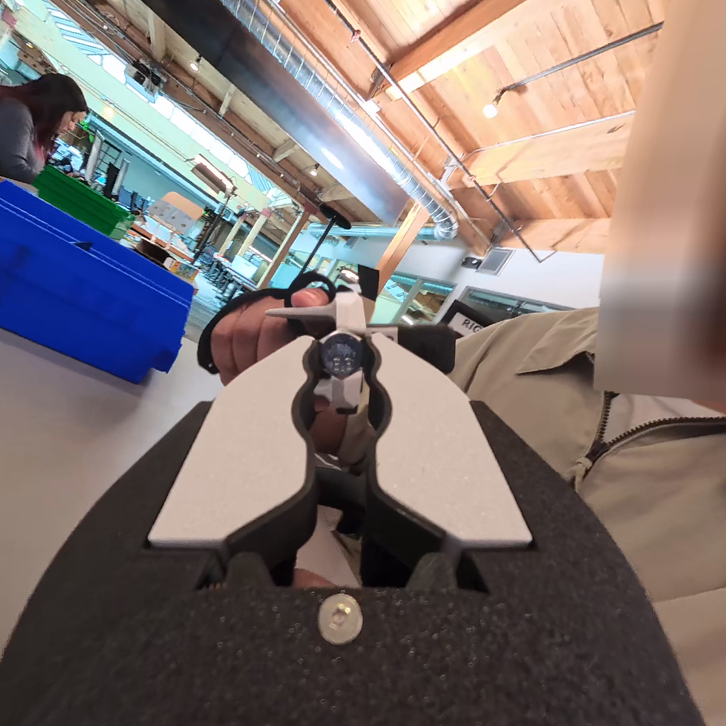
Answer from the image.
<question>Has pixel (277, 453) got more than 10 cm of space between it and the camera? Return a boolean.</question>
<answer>false</answer>
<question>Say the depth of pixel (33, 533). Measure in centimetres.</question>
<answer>About 17.0 cm.</answer>
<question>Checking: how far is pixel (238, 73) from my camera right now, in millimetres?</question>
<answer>Close to 3478 mm.</answer>
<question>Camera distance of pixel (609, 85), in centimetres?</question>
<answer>Looks like 273.1 cm.</answer>
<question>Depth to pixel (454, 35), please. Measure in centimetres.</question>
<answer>Maybe 277.1 cm.</answer>
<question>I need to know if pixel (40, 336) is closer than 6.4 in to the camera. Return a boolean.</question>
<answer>false</answer>
